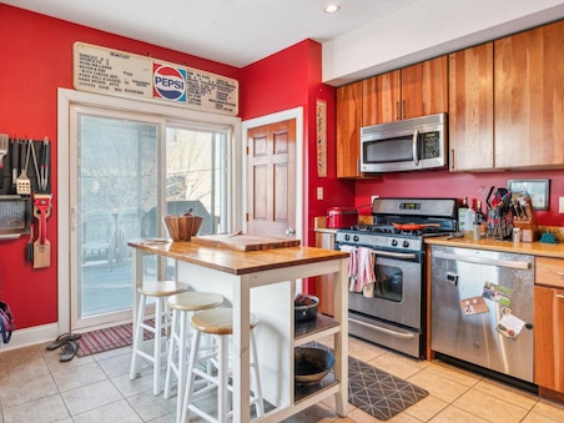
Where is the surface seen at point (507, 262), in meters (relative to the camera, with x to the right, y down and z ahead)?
(1.40, 0.32, 2.51)

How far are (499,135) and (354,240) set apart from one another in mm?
1311

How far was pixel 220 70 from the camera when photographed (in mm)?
4105

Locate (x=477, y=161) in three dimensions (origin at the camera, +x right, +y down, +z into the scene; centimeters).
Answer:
(145, -38, 297)

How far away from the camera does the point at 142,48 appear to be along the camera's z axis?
3459mm

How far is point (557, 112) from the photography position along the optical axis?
8.53 ft

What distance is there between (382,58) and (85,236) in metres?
3.08

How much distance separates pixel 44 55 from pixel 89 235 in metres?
1.59

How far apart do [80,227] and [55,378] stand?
1309mm

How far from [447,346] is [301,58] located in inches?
110

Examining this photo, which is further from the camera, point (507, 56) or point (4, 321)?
point (507, 56)

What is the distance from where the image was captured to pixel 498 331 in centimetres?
256

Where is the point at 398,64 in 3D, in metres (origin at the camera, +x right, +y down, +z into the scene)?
(0.99, -1.28, 3.31)

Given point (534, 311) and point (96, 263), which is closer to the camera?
point (534, 311)

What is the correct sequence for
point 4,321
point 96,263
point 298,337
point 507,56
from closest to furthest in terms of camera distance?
point 298,337 < point 4,321 < point 507,56 < point 96,263

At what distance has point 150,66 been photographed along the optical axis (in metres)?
3.47

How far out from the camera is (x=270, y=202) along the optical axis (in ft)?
13.1

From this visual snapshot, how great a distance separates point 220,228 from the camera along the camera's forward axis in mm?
4297

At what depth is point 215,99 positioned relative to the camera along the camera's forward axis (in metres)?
4.03

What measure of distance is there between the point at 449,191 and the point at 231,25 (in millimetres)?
2425

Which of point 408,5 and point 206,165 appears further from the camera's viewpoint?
point 206,165

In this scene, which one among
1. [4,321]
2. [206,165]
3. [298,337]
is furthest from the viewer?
[206,165]

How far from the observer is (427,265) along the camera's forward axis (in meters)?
2.88
